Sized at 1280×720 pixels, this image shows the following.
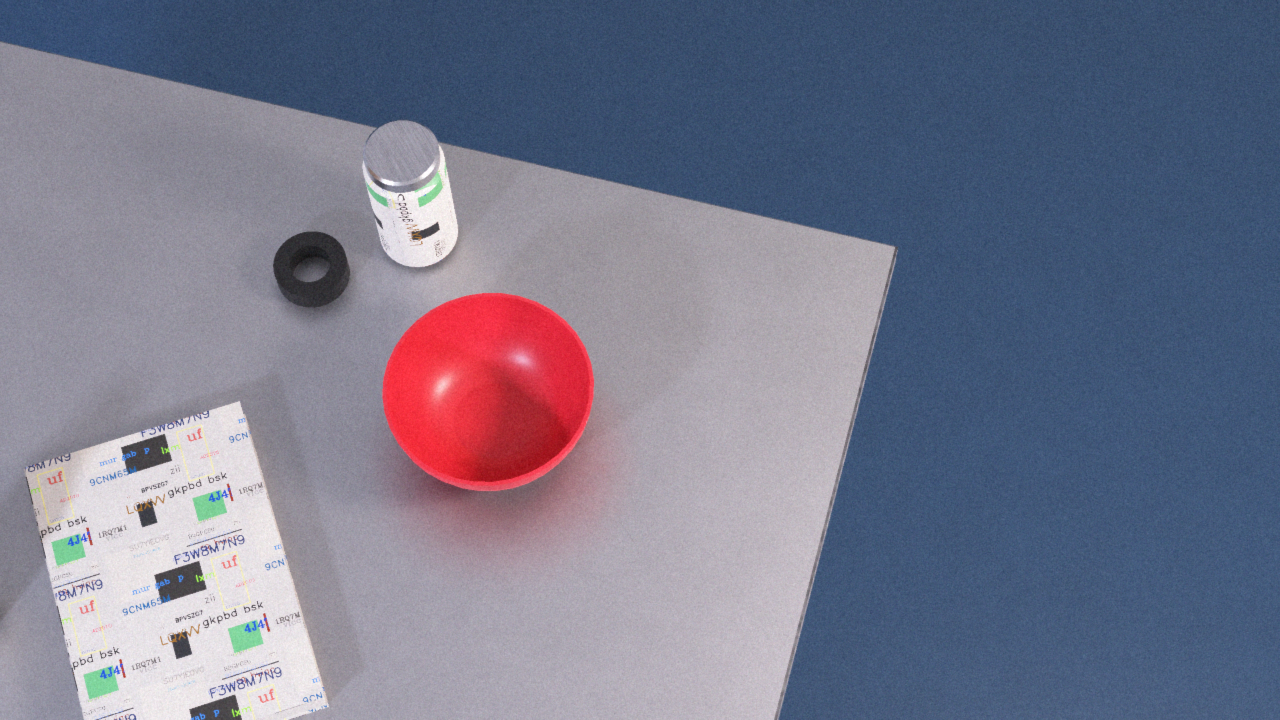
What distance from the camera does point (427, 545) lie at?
176.5cm

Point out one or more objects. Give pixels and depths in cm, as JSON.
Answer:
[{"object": "book", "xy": [174, 577], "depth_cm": 173.2}]

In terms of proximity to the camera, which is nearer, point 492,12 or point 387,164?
point 387,164

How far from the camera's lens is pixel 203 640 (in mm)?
1711

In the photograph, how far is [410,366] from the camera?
1.785 meters

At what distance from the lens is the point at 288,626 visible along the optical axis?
1714 mm

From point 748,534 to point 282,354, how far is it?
0.391m

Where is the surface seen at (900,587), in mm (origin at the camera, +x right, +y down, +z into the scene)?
(296, 259, 2677)

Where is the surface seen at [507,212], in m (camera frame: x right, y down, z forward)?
(-0.106, -0.118, 1.884)

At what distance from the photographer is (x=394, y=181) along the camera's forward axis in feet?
5.721

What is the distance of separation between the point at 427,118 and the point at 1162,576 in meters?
1.057

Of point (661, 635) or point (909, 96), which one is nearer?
point (661, 635)

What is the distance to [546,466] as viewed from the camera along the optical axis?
1.719m

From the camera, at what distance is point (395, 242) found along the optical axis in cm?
182.7

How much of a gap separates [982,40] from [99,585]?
160.8cm

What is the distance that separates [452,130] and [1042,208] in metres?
0.736

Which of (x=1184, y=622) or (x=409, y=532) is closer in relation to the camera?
(x=409, y=532)

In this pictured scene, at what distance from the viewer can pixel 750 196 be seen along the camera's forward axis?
289.5cm
